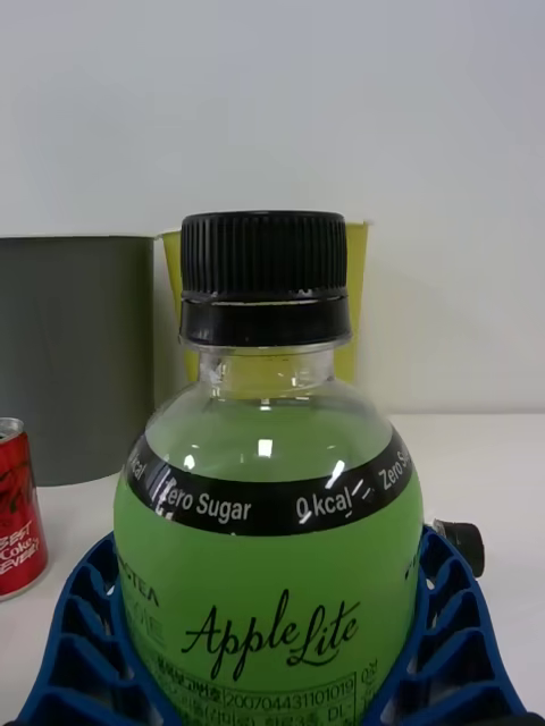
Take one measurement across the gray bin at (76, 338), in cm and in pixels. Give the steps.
Physical size ~ 22.5 cm
Edge pixels: (76, 237), (76, 481)
Size in pixels = 481 - 237 = 244 px
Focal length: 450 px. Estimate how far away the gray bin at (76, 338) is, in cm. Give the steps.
Depth = focal length * physical size / size in pixels = 450 * 22.5 / 244 = 41.5 cm
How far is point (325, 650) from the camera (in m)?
0.087
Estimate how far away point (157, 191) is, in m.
0.511
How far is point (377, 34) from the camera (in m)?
0.460
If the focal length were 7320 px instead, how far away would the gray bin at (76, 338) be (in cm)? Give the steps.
Depth = focal length * physical size / size in pixels = 7320 * 22.5 / 244 = 675.0 cm
